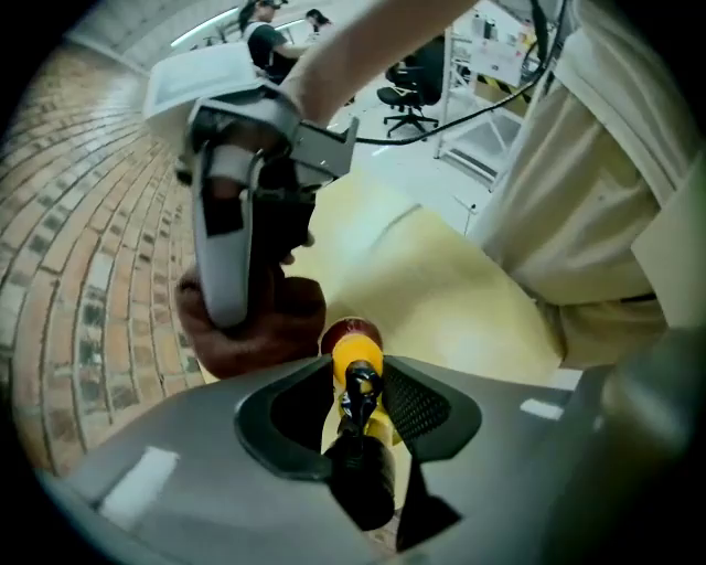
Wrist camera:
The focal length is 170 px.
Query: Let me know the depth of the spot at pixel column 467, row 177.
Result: 113.1 cm
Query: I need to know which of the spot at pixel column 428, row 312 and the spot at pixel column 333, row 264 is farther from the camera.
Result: The spot at pixel column 333, row 264
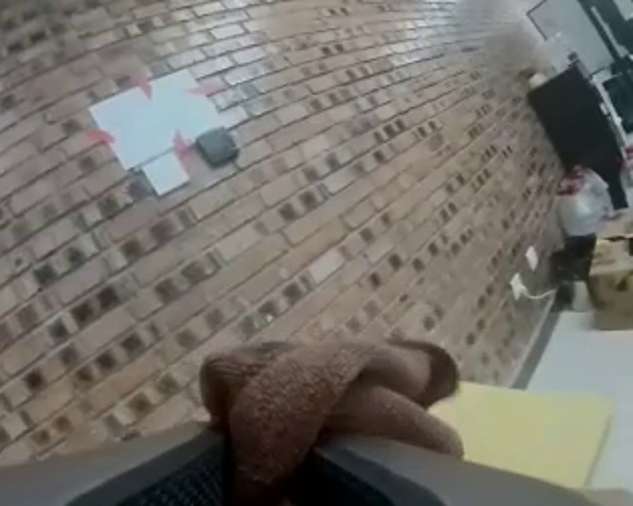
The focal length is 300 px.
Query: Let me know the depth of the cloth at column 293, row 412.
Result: 7.8 cm
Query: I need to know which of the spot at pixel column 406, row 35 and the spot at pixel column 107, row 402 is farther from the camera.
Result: The spot at pixel column 406, row 35
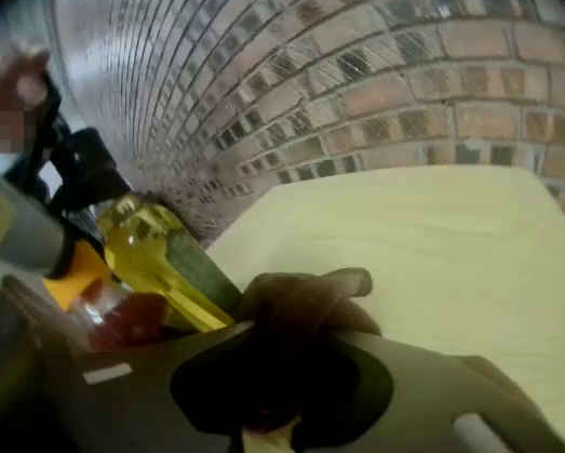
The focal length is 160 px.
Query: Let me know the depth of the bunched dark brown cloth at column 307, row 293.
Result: 7.8 cm
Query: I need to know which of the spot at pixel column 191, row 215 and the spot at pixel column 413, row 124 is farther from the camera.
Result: The spot at pixel column 191, row 215
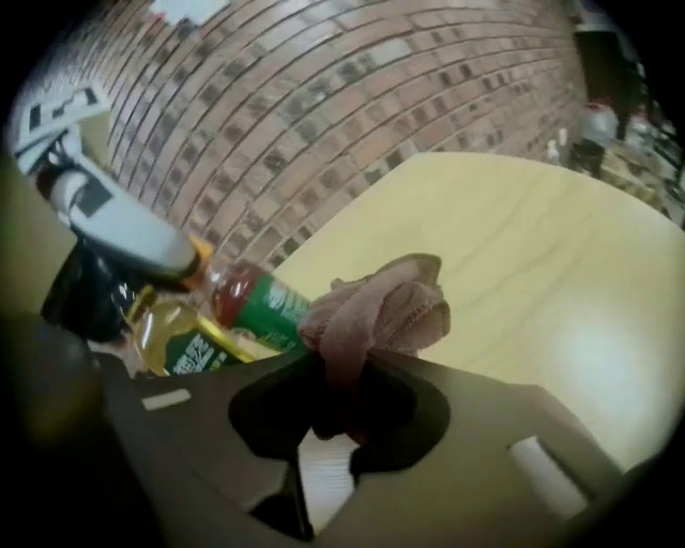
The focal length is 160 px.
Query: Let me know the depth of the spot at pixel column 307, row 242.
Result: 42.3 cm
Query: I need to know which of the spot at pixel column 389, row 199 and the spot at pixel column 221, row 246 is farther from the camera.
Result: The spot at pixel column 221, row 246
